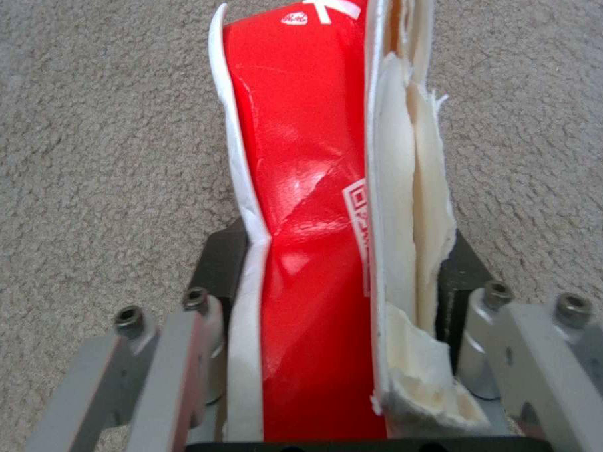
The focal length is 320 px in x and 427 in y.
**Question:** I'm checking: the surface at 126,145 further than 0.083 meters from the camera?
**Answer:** yes

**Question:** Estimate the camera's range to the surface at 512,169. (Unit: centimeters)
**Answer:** That's 13.0 centimeters.

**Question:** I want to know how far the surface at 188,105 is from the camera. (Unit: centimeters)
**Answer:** Around 13.9 centimeters.

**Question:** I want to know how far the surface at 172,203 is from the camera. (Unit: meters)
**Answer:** 0.130 meters from the camera.

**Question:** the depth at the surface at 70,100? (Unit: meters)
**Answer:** I'd say 0.134 meters.

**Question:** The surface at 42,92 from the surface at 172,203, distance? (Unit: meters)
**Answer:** It comes to 0.068 meters.

